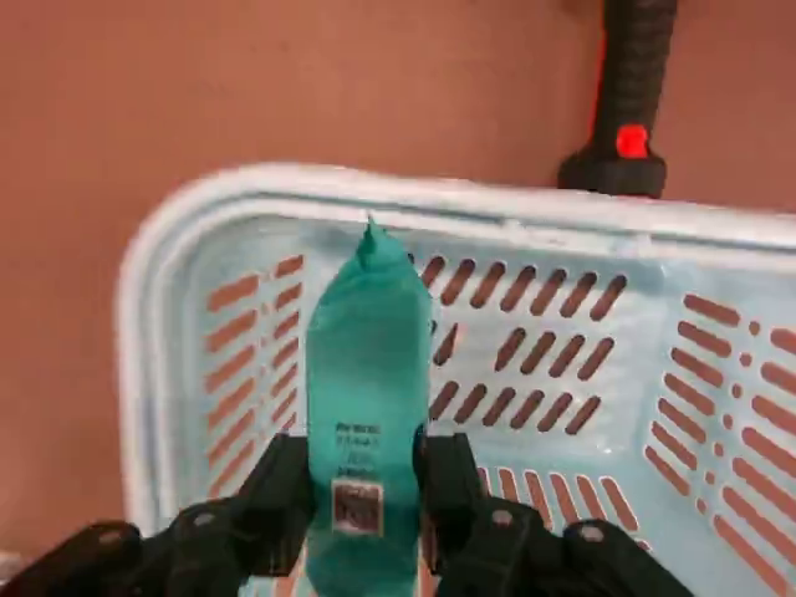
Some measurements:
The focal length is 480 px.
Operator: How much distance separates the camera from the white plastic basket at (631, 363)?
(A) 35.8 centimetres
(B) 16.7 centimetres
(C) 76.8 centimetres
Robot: A
